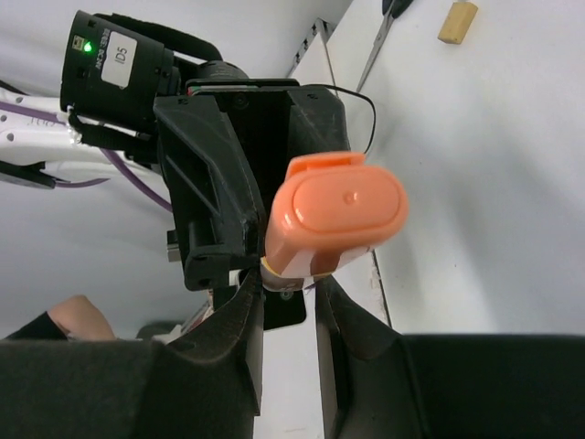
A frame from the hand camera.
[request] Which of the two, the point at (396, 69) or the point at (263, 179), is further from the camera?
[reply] The point at (396, 69).
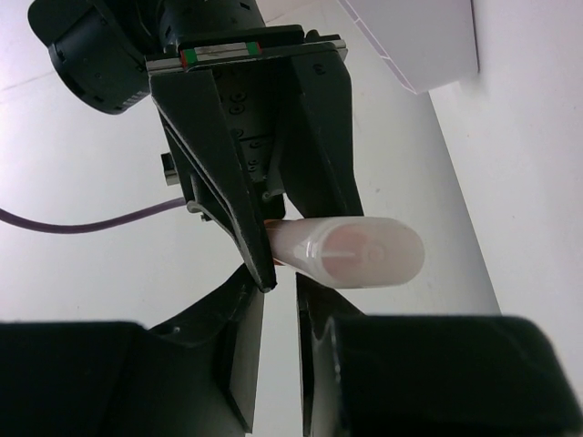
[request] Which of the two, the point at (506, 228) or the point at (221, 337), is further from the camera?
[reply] The point at (506, 228).
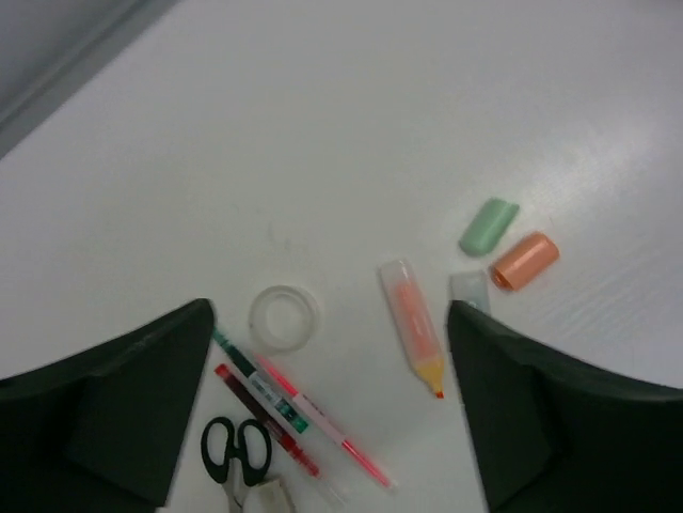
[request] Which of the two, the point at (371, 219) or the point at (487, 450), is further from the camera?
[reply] The point at (371, 219).
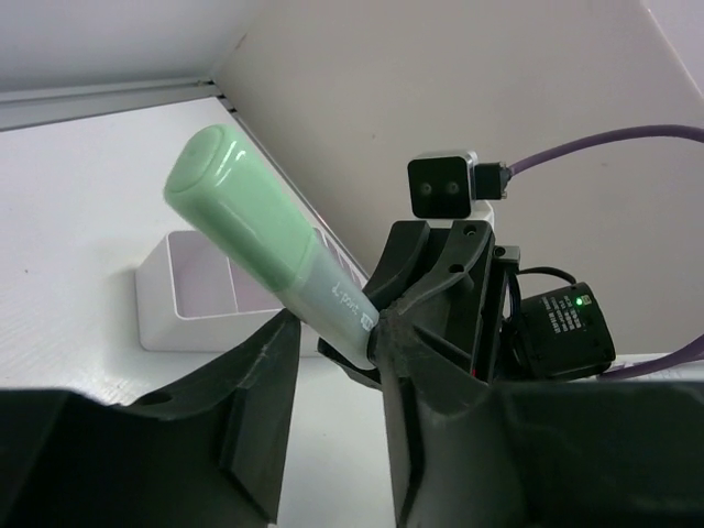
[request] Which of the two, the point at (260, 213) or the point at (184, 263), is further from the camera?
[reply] The point at (184, 263).
